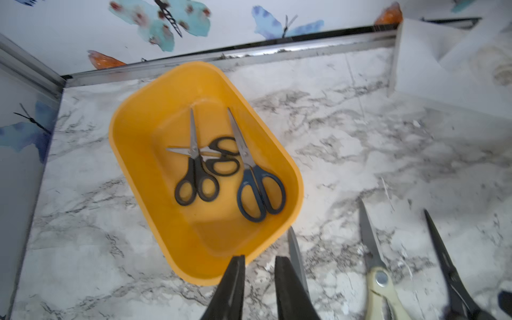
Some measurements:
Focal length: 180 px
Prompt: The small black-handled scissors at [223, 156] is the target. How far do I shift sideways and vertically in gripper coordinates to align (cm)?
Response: left: 5.4 / down: 2.7

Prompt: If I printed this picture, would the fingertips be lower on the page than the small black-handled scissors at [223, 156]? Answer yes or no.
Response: Yes.

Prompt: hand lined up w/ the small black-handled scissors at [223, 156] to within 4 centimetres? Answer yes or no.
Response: No.

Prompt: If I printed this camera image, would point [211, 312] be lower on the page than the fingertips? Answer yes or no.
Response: Yes.

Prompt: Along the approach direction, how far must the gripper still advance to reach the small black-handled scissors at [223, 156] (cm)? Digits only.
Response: 18.9

